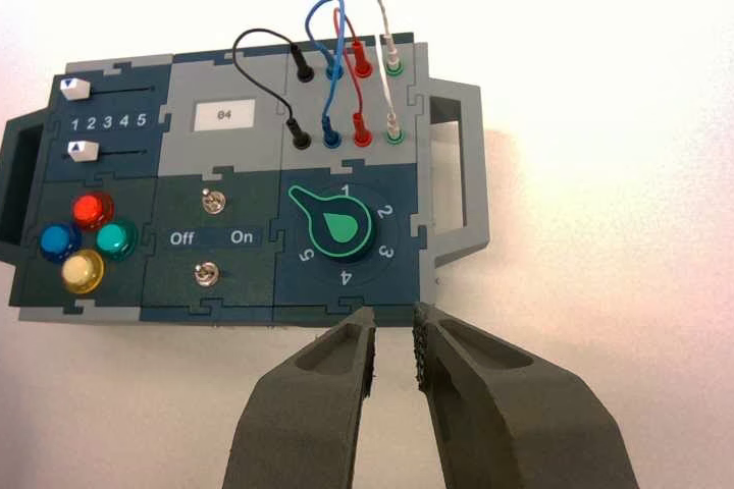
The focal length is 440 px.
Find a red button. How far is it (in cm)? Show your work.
Location: (93, 206)
Endpoints: (72, 210), (113, 210)
Span in pixels = 113 − 72 = 41 px
True span ≈ 2.9 cm
Depth = focal length × true span ÷ span in pixels = 440 × 2.9 ÷ 41 = 31.1 cm
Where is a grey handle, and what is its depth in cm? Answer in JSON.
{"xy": [456, 104], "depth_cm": 32.2}
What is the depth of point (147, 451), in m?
0.367
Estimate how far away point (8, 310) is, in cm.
41.6
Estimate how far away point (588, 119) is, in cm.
38.9
